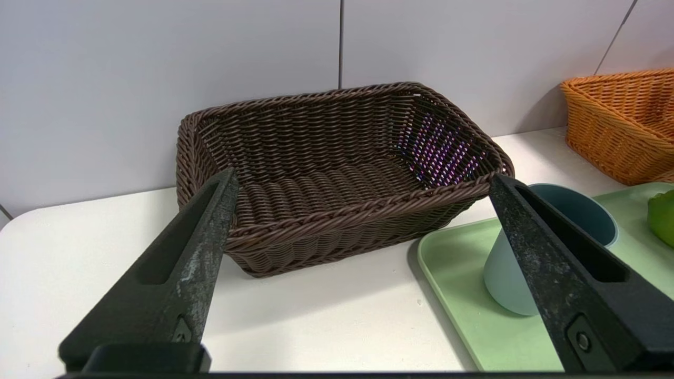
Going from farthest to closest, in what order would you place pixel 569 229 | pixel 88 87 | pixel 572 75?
pixel 572 75
pixel 88 87
pixel 569 229

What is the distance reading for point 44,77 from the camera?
31.3 cm

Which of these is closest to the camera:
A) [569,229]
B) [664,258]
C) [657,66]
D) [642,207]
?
[569,229]

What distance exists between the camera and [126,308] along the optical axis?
0.068m

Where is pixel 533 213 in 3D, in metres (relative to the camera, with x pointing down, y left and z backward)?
(0.006, -0.057, -0.097)

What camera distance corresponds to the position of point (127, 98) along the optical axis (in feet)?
1.134

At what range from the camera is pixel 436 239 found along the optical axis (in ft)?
1.195

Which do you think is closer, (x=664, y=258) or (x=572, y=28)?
(x=664, y=258)

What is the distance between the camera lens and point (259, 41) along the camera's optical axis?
1.132ft

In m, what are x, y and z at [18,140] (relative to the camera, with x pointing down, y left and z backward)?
(-0.053, 0.325, -0.343)

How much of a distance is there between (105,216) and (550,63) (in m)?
0.613

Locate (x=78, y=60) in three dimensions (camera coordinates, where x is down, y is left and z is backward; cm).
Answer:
(-12.2, 23.9, -31.1)

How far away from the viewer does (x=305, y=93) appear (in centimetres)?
39.4

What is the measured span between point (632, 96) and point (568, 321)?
0.643 metres

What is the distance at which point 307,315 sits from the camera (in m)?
0.305

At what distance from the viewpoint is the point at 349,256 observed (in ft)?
1.163

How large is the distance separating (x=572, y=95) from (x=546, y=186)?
273 mm

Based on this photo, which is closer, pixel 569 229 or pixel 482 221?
pixel 569 229

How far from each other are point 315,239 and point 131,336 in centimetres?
22.4

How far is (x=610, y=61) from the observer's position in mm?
500

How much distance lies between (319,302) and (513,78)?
0.402m

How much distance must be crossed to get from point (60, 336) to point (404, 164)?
1.312 feet

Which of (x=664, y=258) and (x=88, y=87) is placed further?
(x=664, y=258)
